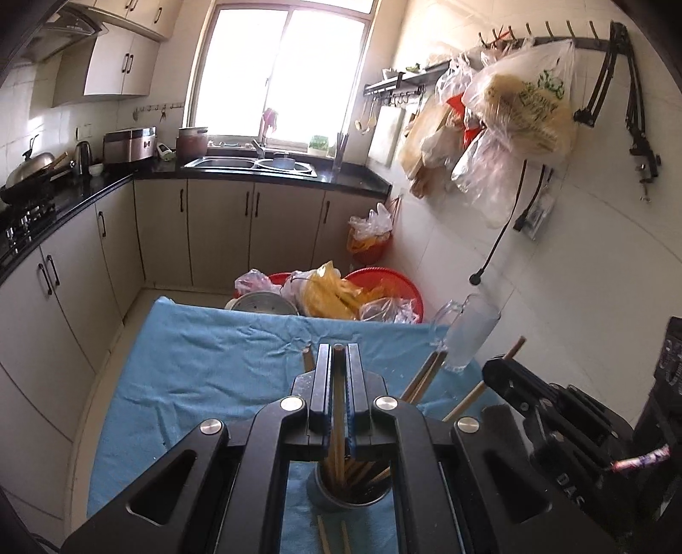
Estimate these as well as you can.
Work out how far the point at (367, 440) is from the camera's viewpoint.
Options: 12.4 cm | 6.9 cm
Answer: 6.9 cm
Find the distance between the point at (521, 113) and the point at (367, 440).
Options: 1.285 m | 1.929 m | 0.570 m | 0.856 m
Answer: 0.570 m
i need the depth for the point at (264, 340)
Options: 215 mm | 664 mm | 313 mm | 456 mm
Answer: 456 mm
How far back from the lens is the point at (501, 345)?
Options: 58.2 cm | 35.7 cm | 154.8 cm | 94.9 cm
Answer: 58.2 cm
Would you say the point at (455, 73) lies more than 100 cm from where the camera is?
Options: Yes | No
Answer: No
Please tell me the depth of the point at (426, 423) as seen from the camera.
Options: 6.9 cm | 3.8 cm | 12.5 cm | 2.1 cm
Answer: 6.9 cm
